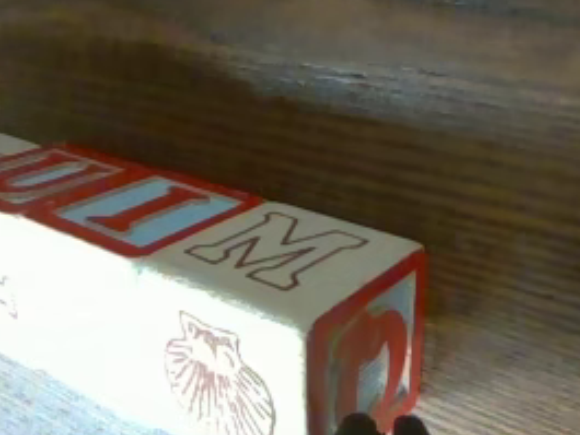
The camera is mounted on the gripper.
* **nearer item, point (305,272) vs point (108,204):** point (305,272)
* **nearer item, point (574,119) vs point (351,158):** point (574,119)
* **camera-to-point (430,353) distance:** 11 cm
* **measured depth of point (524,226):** 10 cm
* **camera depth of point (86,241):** 11 cm
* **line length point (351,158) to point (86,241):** 4 cm
